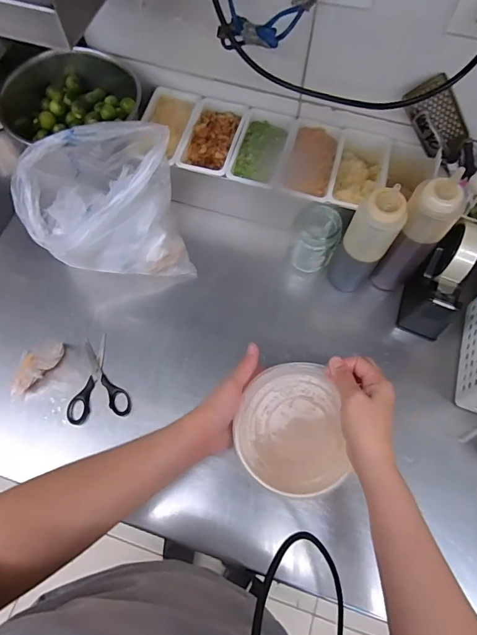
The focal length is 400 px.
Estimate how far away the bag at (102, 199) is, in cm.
53.9
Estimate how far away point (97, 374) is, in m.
0.53
